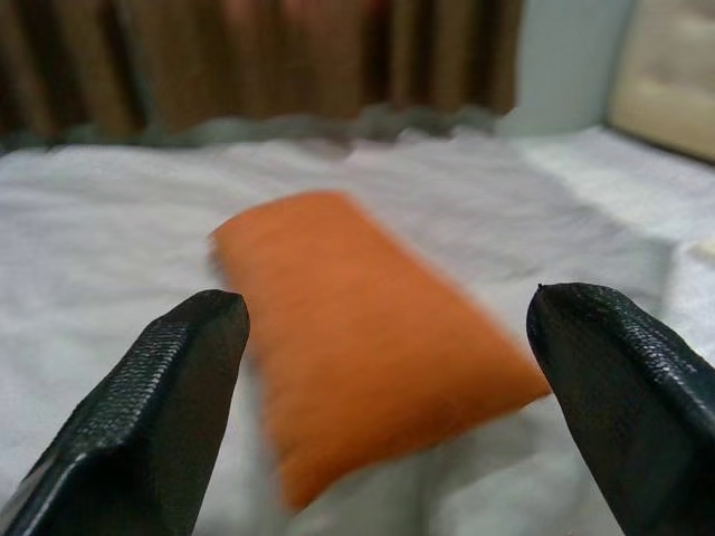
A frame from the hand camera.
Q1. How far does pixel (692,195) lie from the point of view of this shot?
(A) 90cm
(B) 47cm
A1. (A) 90cm

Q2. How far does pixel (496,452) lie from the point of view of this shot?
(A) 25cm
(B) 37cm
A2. (B) 37cm

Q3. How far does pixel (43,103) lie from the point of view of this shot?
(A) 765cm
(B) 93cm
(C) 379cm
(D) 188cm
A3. (B) 93cm

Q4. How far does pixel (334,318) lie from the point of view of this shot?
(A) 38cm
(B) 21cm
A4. (A) 38cm

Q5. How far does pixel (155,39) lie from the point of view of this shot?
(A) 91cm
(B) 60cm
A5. (A) 91cm

